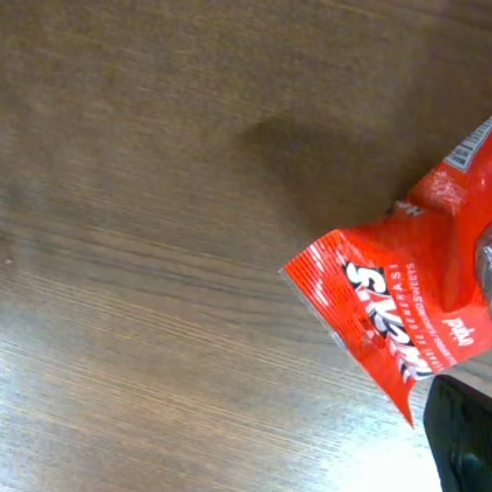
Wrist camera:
To center on the red snack packet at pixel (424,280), the arm must translate right.
Along the gripper's pointing direction, the red snack packet lies ahead of the fingertips by 8.6 cm.
